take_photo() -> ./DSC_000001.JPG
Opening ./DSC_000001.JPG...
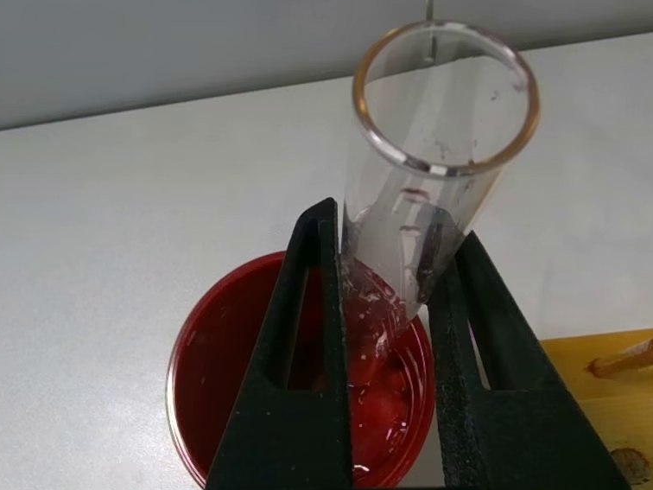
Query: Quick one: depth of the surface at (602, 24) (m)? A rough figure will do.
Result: 0.30
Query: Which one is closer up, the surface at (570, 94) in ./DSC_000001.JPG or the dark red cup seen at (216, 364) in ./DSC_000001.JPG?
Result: dark red cup seen at (216, 364) in ./DSC_000001.JPG
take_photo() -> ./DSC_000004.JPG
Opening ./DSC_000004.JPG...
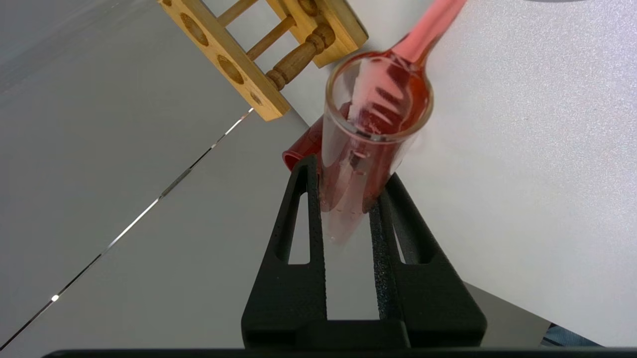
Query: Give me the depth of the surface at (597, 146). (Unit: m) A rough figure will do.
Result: 0.17
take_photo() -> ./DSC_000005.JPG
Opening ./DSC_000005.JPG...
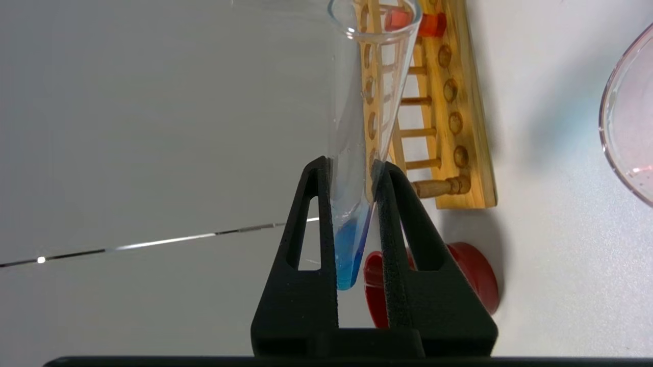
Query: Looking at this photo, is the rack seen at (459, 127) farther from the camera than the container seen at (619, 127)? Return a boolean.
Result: true
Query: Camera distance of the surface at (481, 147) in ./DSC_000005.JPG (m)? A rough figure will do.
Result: 0.27
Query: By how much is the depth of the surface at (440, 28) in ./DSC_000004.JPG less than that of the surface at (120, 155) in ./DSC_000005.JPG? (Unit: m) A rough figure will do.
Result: 0.21
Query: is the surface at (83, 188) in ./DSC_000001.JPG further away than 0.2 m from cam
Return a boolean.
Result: true
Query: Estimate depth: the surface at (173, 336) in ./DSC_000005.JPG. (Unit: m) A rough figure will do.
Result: 0.40
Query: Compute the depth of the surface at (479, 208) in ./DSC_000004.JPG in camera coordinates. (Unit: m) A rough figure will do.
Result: 0.30
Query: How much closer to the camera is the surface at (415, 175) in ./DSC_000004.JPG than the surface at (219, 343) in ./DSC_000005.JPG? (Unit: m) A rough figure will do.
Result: 0.08
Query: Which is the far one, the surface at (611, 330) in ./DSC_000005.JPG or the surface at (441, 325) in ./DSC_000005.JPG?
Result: surface at (611, 330) in ./DSC_000005.JPG
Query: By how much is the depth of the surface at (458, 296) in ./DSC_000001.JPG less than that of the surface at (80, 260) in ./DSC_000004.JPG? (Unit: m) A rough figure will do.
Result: 0.26
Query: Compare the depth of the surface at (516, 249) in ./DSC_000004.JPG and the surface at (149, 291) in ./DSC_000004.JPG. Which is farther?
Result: surface at (149, 291) in ./DSC_000004.JPG
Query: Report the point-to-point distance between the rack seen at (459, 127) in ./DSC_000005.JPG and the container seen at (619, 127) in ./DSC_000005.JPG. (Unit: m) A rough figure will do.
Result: 0.14
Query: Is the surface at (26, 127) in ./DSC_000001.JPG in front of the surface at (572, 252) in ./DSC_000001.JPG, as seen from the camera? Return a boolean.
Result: false
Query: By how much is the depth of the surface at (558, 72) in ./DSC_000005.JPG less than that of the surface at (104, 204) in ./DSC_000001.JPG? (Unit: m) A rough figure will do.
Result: 0.11
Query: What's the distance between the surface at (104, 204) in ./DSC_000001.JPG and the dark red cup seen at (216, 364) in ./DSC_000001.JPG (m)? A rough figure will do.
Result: 0.16
